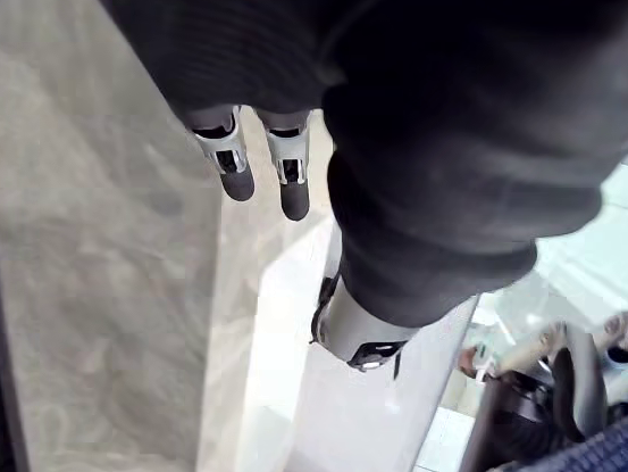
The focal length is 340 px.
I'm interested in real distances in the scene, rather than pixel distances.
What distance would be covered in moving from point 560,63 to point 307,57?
4.0 centimetres

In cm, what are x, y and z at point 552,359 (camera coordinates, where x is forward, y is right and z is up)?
(9.2, 6.8, -3.6)

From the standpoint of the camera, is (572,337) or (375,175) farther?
(572,337)

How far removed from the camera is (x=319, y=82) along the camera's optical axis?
6.7 centimetres

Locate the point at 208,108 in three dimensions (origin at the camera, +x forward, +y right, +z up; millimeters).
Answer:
(94, -27, 33)

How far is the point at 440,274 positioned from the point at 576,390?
1.94 inches

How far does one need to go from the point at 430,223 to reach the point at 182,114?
3.02 inches

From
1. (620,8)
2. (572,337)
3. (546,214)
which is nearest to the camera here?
(620,8)

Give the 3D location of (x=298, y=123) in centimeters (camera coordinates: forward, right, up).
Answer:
(12.6, -0.5, 4.0)

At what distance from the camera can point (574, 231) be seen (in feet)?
0.217

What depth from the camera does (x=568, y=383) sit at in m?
0.082

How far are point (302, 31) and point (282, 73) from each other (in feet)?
0.043

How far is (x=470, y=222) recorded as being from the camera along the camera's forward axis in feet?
0.204

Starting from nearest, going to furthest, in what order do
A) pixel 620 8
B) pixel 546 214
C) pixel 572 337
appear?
pixel 620 8
pixel 546 214
pixel 572 337

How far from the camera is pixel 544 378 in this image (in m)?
0.098

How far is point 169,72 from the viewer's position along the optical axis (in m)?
0.081

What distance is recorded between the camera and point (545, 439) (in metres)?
0.089

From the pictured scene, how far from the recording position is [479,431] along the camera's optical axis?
0.108m

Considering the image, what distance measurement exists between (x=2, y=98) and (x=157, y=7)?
197mm

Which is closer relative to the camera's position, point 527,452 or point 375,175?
point 375,175

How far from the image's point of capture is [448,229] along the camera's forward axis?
0.211 feet

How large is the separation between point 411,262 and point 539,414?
0.225 ft
